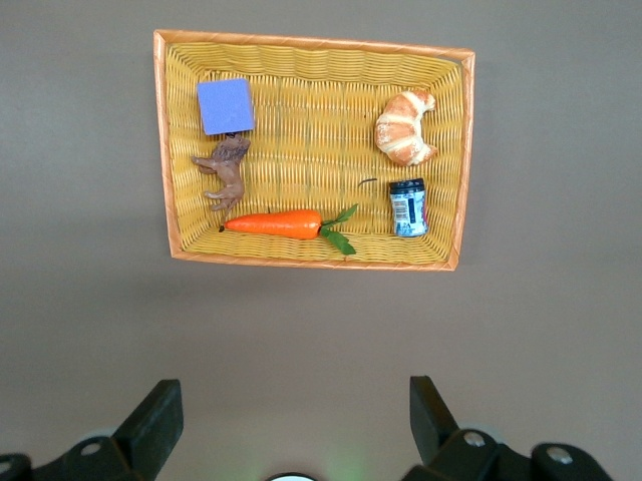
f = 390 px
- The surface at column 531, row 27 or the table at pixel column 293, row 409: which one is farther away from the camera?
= table at pixel column 293, row 409
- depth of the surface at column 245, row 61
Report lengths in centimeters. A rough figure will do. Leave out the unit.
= 50
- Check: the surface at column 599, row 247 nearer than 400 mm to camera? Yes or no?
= No.
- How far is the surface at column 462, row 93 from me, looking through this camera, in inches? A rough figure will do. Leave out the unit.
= 19
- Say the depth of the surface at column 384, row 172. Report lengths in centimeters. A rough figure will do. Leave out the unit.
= 56
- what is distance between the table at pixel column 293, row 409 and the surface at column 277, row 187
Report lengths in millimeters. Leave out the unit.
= 363
